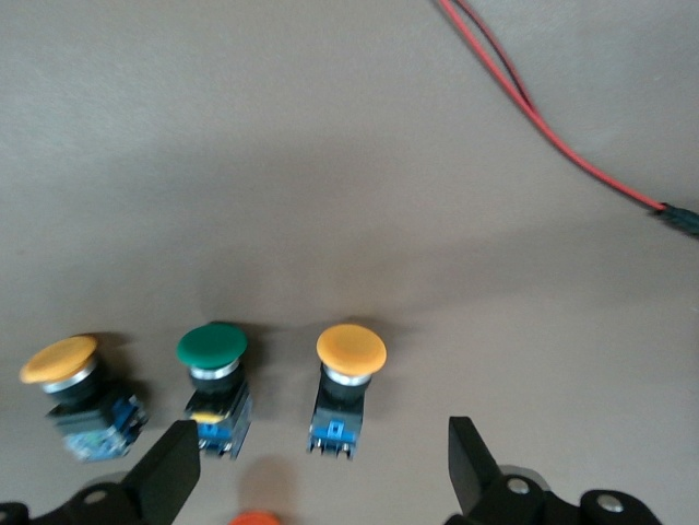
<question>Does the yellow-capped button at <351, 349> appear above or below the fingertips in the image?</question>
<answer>above</answer>
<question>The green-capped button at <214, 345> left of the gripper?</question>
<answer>yep</answer>
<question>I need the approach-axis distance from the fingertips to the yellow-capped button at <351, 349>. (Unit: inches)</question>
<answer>roughly 2.6 inches</answer>
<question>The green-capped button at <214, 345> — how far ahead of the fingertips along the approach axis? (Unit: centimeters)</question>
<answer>roughly 7.8 centimeters</answer>
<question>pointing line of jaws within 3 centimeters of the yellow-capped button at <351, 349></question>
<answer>yep</answer>
